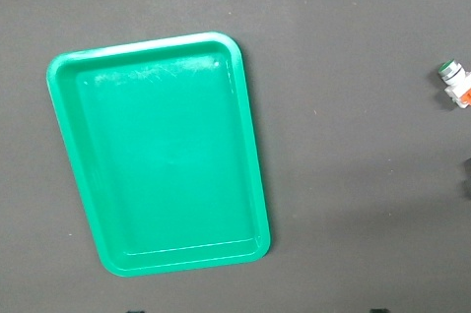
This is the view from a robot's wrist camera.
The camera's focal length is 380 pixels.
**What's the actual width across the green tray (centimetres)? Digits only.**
26.2

